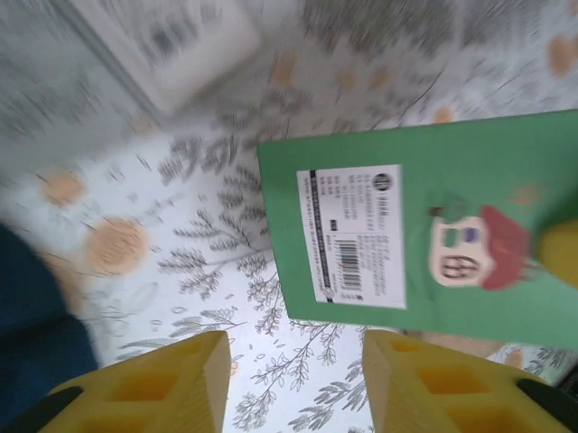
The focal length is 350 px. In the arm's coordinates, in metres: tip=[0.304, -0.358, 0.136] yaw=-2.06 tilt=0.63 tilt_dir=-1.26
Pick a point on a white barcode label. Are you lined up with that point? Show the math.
White barcode label: at (357, 236)
Spot straight below the gripper: (202, 275)
Error right in the image: about 0.046 m
Error up in the image: about 0.024 m
Image right, in the arm's axes = (cos(yaw), sin(yaw)) = (cos(-2.06), sin(-2.06)) = (-0.470, -0.883)
Image up, in the arm's axes = (-sin(yaw), cos(yaw)) = (0.883, -0.470)
Move = error right * image right + error up * image up = 0.046 * (-0.470, -0.883) + 0.024 * (0.883, -0.470) = (0.000, -0.052) m
Goal = tip + move = (0.304, -0.358) + (0.000, -0.052) = (0.304, -0.410) m
Length of the move = sqrt(0.000^2 + (-0.052)^2) = 0.052 m
Lined up (within 0.02 m)? 0.052 >= 0.02, so no
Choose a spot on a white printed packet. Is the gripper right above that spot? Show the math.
White printed packet: at (167, 40)
Spot straight below the gripper: (202, 275)
Error right in the image: about -0.019 m
Error up in the image: about 0.125 m
Image right, in the arm's axes = (cos(yaw), sin(yaw)) = (cos(-2.06), sin(-2.06)) = (-0.470, -0.883)
Image up, in the arm's axes = (-sin(yaw), cos(yaw)) = (0.883, -0.470)
Move = error right * image right + error up * image up = -0.019 * (-0.470, -0.883) + 0.125 * (0.883, -0.470) = (0.119, -0.042) m
Goal = tip + move = (0.304, -0.358) + (0.119, -0.042) = (0.423, -0.400) m
Length of the move = sqrt(0.119^2 + (-0.042)^2) = 0.126 m
Lined up (within 0.02 m)? 0.126 >= 0.02, so no
